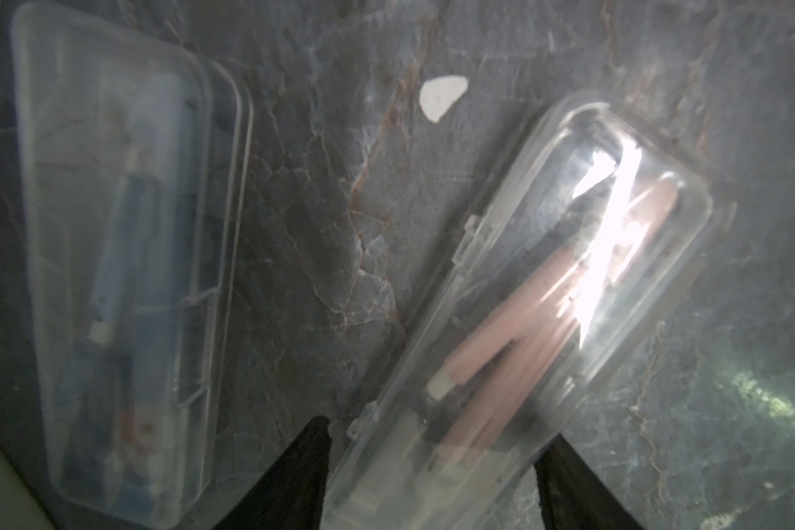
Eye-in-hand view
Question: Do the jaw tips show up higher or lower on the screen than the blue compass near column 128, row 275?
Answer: lower

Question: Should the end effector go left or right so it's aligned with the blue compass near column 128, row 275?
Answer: left

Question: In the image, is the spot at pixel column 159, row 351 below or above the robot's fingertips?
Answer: above

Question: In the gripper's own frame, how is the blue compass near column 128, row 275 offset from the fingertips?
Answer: 3.5 in to the left; 1.8 in up; 0.6 in forward

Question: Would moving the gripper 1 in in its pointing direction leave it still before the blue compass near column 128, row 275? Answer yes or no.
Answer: no

